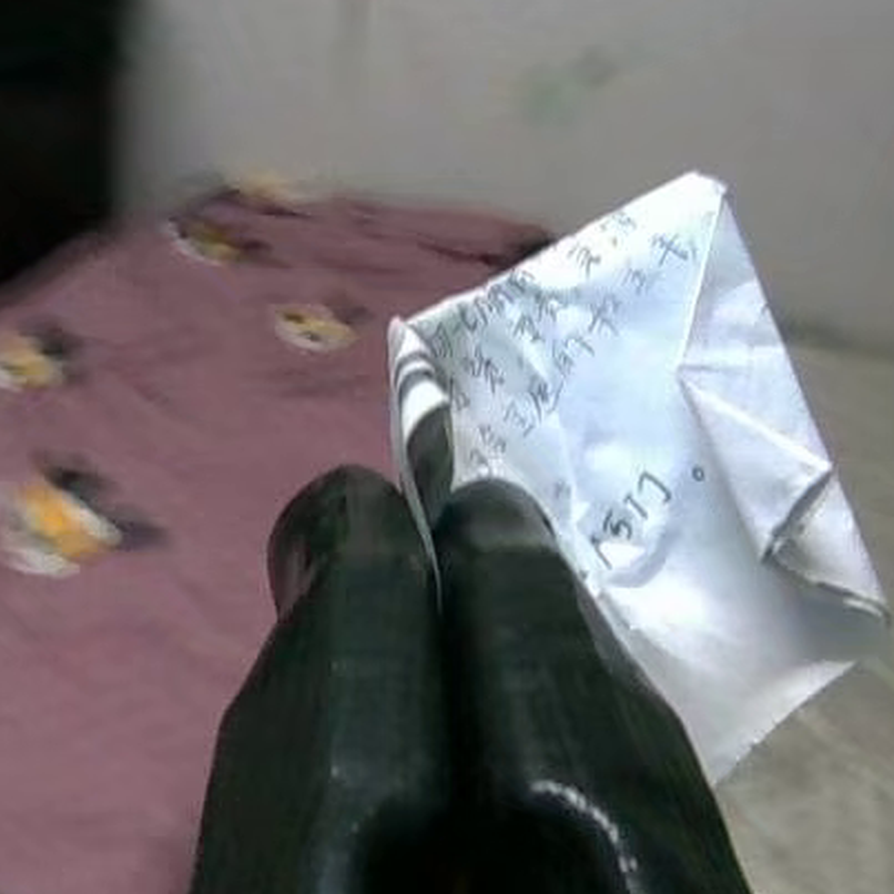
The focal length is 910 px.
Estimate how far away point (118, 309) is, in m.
1.05
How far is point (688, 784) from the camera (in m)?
0.06
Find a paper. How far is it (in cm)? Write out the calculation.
Position in the image: (615, 376)
Opposite edges: (533, 257), (732, 765)
Size in pixels = sqrt((732 - 533)**2 + (765 - 257)**2) = 546 px
Actual size ~ 7.2 cm
Depth = focal length * actual size / size in pixels = 910 * 7.2 / 546 = 12.0 cm
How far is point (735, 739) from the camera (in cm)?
11.2
